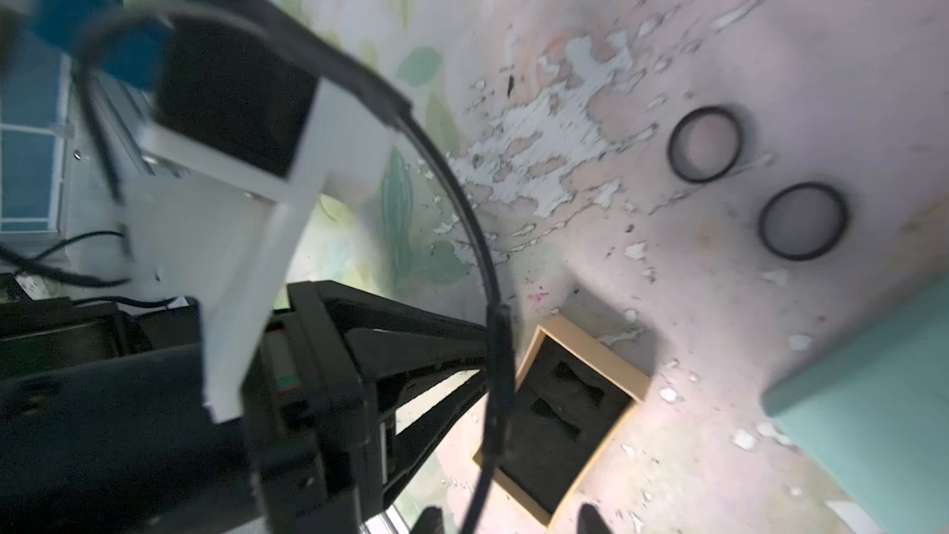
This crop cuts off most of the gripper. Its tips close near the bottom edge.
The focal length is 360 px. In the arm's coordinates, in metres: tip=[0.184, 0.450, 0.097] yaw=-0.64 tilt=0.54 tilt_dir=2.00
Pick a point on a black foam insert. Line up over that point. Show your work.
Black foam insert: at (568, 405)
Where the gripper would land: (579, 406)
Offset right in the picture ≈ -0.004 m
Offset up in the picture ≈ -0.001 m
Picture right, in the arm's axes = (cos(yaw), sin(yaw)) = (cos(-0.64), sin(-0.64)) = (0.802, -0.597)
Picture up, in the arm's axes = (-sin(yaw), cos(yaw)) = (0.597, 0.802)
Move = offset right × picture right + offset up × picture up = -0.004 × (0.802, -0.597) + (-0.001) × (0.597, 0.802) = (-0.004, 0.002) m
Goal = tip + move = (0.184, 0.450) + (-0.004, 0.002) = (0.180, 0.452) m
Length of the move = √((-0.004)² + 0.002²) = 0.004 m
Lined up to begin with (within 0.02 m)? 0.004 < 0.02, so yes
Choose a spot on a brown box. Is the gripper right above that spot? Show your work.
Brown box: at (604, 365)
Where the gripper would land: (579, 406)
Offset right in the picture ≈ 0.010 m
Offset up in the picture ≈ 0.020 m
Picture right, in the arm's axes = (cos(yaw), sin(yaw)) = (cos(-0.64), sin(-0.64)) = (0.802, -0.597)
Picture up, in the arm's axes = (-sin(yaw), cos(yaw)) = (0.597, 0.802)
Move = offset right × picture right + offset up × picture up = 0.010 × (0.802, -0.597) + 0.020 × (0.597, 0.802) = (0.020, 0.010) m
Goal = tip + move = (0.184, 0.450) + (0.020, 0.010) = (0.204, 0.460) m
Length of the move = √(0.020² + 0.010²) = 0.022 m
Lined up (within 0.02 m)? 0.022 ≥ 0.02, so no
